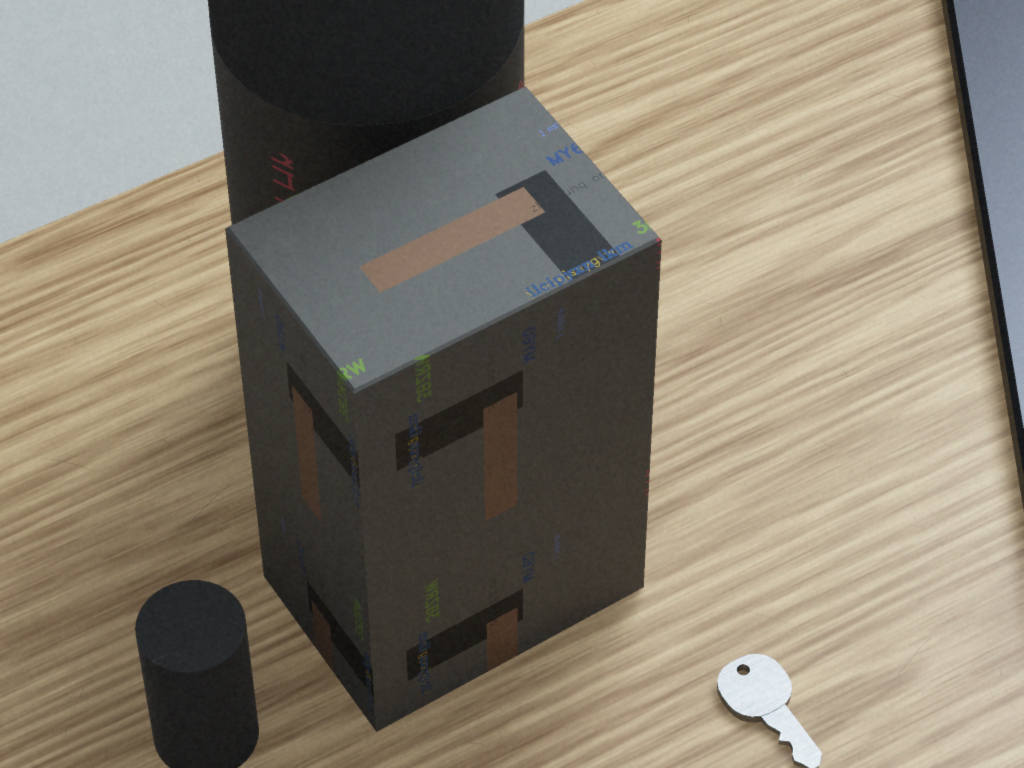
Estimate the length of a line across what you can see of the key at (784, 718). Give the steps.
Physical span ≈ 4.0 cm
Edges: (729, 663), (821, 755)
Apparent span = sqrt((821 - 729)^2 + (755 - 663)^2) = 130 px
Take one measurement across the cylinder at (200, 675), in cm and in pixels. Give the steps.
Physical span ≈ 3.0 cm
Edges: (144, 682), (251, 669)
Apparent span = sqrt((251 - 144)^2 + (682 - 669)^2) = 108 px
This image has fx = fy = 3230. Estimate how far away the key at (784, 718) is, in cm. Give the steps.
Distance from the camera = focal length * physical span / apparent span = 3230 * 4.0 / 130 = 99.4 cm
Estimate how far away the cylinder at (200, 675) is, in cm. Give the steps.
Distance from the camera = focal length * physical span / apparent span = 3230 * 3.0 / 108 = 89.7 cm
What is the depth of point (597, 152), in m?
1.08
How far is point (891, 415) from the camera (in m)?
1.01
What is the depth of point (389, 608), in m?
0.89
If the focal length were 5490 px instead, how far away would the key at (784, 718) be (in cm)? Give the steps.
Distance from the camera = focal length * physical span / apparent span = 5490 * 4.0 / 130 = 168.9 cm
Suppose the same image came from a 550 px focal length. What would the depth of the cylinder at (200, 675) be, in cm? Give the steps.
Distance from the camera = focal length * physical span / apparent span = 550 * 3.0 / 108 = 15.3 cm
